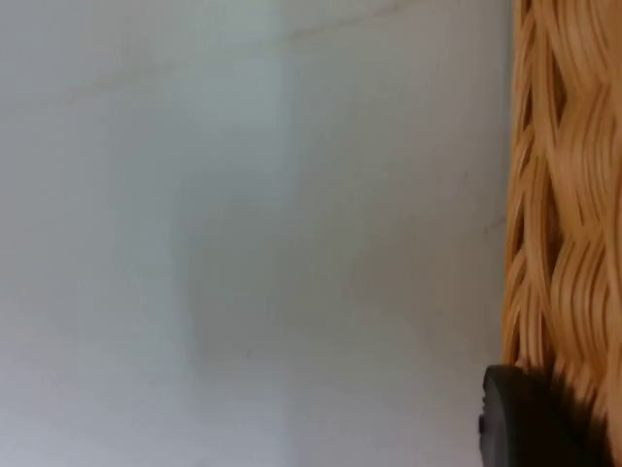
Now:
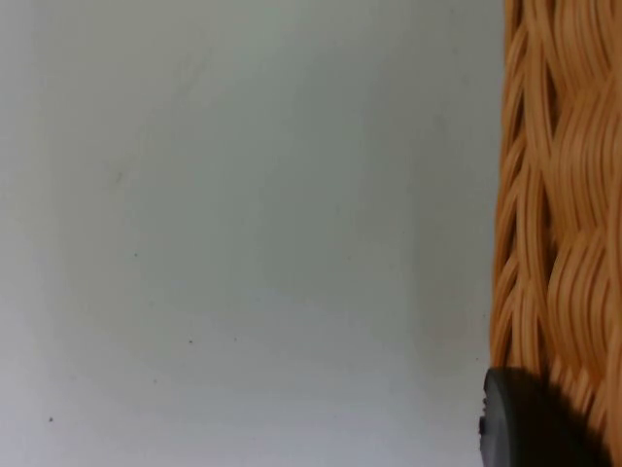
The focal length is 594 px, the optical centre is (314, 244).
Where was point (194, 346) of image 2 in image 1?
out of view
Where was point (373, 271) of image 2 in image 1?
out of view
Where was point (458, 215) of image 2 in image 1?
out of view
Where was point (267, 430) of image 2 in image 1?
out of view
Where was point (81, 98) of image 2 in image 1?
out of view
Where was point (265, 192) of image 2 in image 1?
out of view
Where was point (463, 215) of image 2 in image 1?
out of view
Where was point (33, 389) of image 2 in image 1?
out of view
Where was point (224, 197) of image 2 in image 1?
out of view
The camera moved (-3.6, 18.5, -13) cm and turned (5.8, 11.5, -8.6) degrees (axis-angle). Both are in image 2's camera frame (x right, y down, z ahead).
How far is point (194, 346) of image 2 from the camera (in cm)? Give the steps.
In image 1: out of view, so can't triangulate
Depth ≈ 24.0 cm
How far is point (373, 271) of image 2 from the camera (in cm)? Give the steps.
In image 1: out of view, so can't triangulate
Depth ≈ 27.3 cm
